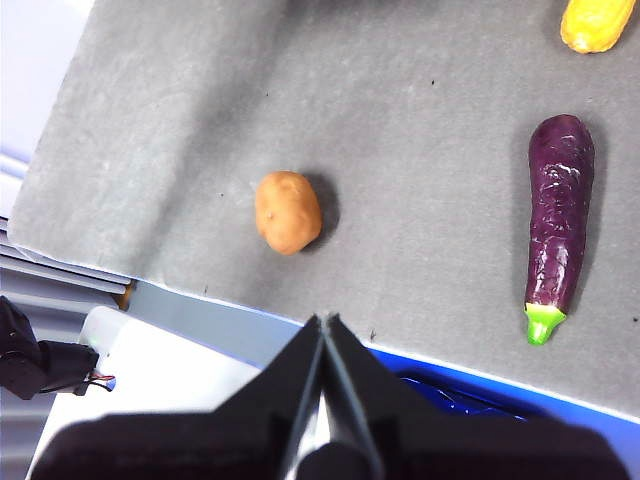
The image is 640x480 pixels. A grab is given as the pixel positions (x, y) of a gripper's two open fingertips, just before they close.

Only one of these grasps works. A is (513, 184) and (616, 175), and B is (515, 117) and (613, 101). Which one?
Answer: A

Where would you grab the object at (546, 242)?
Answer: [[517, 231], [606, 230]]

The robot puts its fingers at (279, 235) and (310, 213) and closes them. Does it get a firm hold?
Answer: No

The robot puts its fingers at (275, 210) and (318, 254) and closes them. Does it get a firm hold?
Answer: No

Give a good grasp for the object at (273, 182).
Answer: [[261, 243], [327, 191]]

